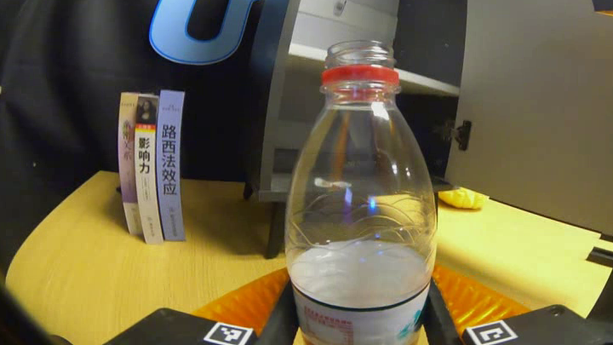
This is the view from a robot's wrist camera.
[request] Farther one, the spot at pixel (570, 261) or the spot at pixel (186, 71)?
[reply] the spot at pixel (186, 71)
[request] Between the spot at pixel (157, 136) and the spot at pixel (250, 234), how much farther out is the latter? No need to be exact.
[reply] 0.14 meters
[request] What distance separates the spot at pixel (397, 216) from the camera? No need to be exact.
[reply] 0.08 meters
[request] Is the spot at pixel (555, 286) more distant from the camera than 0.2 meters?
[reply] yes
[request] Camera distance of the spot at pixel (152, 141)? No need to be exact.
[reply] 0.32 meters
